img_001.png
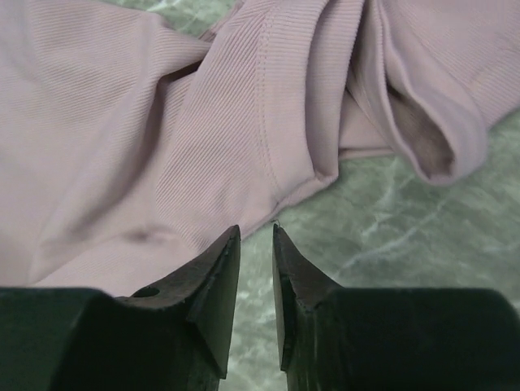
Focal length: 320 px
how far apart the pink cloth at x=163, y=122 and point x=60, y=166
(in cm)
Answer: around 9.2 centimeters
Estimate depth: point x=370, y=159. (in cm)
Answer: around 18.9 centimeters
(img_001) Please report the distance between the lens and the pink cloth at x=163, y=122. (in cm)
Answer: around 20.2 centimeters
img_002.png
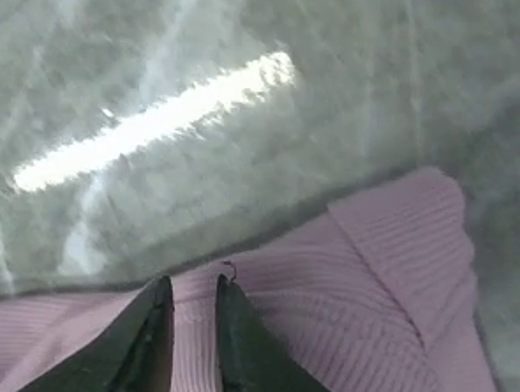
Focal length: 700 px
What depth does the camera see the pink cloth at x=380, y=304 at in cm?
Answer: around 15.5 centimeters
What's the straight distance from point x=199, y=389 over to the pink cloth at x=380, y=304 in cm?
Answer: around 5.3 centimeters
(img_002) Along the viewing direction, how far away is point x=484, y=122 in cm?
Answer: around 15.3 centimeters
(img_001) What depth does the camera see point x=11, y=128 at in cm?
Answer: around 23.3 centimeters
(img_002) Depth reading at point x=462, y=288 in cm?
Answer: around 15.7 centimeters
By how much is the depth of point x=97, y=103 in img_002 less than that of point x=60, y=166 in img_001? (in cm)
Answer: 5.2 centimeters
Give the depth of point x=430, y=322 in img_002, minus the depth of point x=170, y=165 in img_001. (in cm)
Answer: -2.3 centimeters
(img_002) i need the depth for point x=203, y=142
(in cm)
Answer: around 17.2 centimeters
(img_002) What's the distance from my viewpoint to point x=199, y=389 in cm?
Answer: around 17.5 centimeters
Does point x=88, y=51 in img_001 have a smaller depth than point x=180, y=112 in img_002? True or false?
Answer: false
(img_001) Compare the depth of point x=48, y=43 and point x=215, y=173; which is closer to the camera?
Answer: point x=215, y=173
